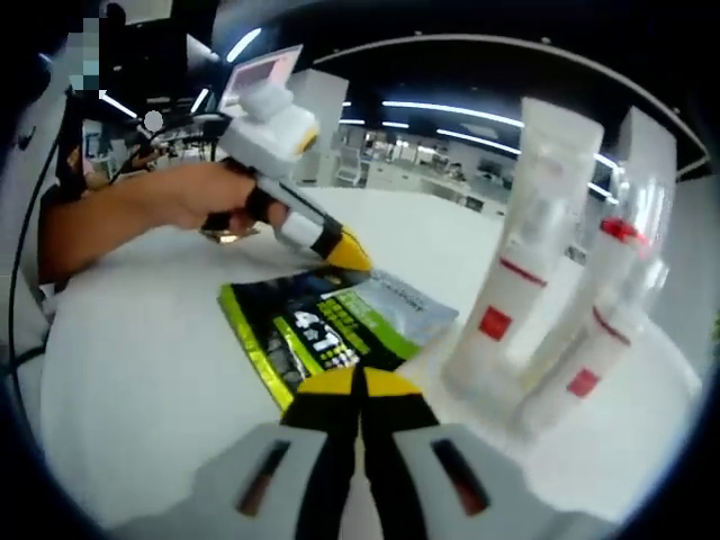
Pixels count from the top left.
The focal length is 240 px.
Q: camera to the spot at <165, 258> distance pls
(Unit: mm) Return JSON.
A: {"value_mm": 197}
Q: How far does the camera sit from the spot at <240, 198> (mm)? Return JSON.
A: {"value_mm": 156}
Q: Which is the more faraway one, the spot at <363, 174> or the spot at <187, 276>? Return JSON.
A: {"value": "spot at <363, 174>"}
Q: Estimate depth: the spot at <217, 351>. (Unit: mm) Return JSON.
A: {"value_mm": 128}
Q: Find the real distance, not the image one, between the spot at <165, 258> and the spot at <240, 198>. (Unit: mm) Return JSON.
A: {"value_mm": 137}
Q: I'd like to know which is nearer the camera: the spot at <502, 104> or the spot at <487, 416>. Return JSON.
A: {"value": "spot at <487, 416>"}
